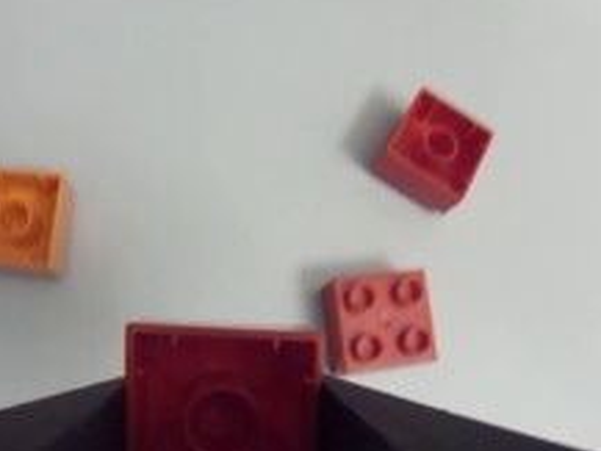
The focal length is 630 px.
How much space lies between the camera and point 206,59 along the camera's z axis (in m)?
0.235

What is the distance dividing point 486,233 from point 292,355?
0.153 m

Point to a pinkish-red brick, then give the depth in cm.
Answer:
(380,316), 20.0 cm

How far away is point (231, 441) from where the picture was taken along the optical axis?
9.9cm

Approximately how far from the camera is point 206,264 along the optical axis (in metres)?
0.214

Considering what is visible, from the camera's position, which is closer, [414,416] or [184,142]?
[414,416]

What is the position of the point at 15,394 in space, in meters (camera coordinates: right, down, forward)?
(-0.094, 0.057, 0.190)

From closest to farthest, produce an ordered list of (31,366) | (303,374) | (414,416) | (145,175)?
(414,416) → (303,374) → (31,366) → (145,175)

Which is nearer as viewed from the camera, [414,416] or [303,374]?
[414,416]

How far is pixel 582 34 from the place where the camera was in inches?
10.70

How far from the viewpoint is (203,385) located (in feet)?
0.326

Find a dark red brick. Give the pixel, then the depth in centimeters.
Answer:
(220, 419), 10.0 centimeters

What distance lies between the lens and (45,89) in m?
0.221

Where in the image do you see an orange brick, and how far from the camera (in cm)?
(15, 219), 19.3 cm

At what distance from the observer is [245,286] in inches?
8.42

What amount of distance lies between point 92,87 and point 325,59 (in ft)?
0.298

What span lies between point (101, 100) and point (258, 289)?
0.091 metres

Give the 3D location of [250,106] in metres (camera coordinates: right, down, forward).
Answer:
(-0.018, -0.044, 0.232)

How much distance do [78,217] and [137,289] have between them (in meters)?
0.033

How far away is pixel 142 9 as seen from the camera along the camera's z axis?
0.776ft
